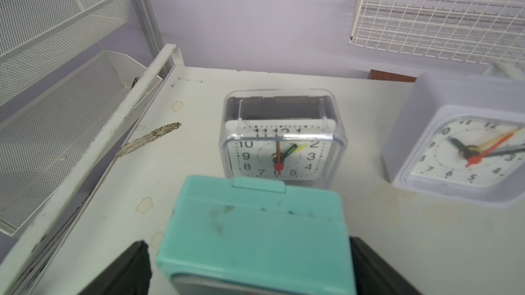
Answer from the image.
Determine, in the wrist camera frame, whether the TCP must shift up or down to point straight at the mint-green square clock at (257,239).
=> up
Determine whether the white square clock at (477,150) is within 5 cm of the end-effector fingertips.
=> No
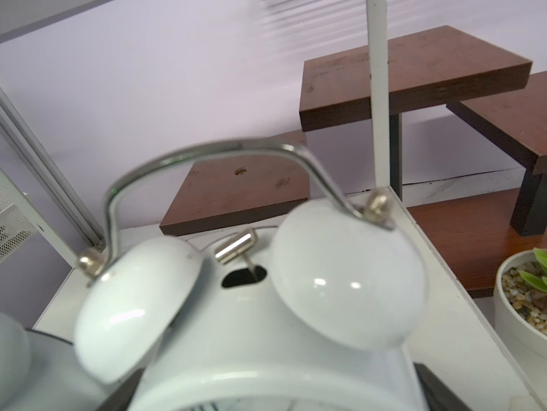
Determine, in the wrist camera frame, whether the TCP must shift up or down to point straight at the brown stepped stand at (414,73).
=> up
